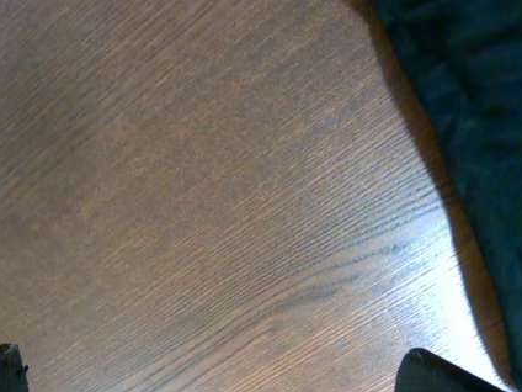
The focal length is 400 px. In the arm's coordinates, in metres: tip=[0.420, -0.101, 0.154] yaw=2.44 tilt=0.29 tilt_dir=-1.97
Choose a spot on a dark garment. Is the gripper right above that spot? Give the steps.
Dark garment: pixel (505, 59)
Where the gripper would land: (234, 235)
Offset right in the image ≈ 0.137 m
Offset up in the image ≈ 0.100 m
Image right, in the arm's axes = (cos(yaw), sin(yaw)) = (cos(2.44), sin(2.44)) = (-0.764, 0.645)
Image up, in the arm's axes = (-sin(yaw), cos(yaw)) = (-0.645, -0.764)
Move = offset right × image right + offset up × image up = 0.137 × (-0.764, 0.645) + 0.100 × (-0.645, -0.764) = (-0.169, 0.012) m
Target = tip + move = (0.420, -0.101) + (-0.169, 0.012) = (0.251, -0.089) m
Length of the move = √((-0.169)² + 0.012²) = 0.169 m
Lined up (within 0.02 m)? 0.169 ≥ 0.02, so no
